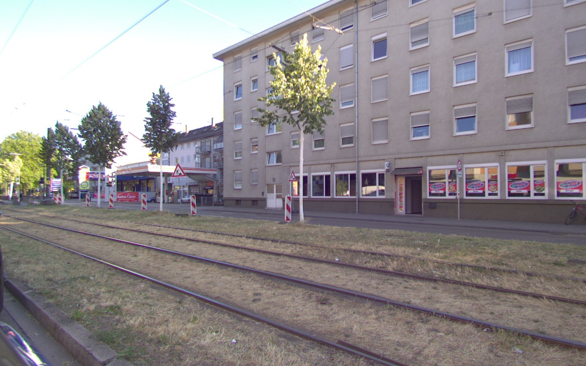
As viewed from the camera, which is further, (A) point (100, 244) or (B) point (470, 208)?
(B) point (470, 208)

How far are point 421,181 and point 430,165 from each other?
4969 mm

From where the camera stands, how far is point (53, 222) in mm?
17473

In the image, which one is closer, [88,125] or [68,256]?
[68,256]

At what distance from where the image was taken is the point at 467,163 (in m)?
18.3

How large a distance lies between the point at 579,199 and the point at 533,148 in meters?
2.98

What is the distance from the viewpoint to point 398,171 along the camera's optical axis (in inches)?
811

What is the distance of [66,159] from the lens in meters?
32.7

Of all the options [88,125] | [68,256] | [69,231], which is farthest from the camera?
[88,125]

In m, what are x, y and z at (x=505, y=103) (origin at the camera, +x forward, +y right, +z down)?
(17.24, 11.01, -4.02)

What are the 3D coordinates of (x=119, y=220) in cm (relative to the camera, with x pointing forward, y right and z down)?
(1818, -943, 197)

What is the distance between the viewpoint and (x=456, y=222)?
1687 cm

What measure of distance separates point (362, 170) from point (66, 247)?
17.6 metres

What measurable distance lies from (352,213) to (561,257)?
16.3 metres

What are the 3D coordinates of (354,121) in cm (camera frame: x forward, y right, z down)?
(2302, 423, -411)

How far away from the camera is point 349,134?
23309 mm

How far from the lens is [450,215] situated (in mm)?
18850

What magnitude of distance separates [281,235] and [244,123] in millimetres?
21354

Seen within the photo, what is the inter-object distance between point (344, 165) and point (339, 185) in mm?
6313

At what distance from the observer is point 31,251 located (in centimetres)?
780

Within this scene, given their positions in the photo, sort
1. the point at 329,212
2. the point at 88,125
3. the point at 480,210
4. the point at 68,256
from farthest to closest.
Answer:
the point at 88,125 → the point at 329,212 → the point at 480,210 → the point at 68,256

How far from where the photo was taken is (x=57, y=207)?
107 ft

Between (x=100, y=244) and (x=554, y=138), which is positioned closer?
(x=100, y=244)
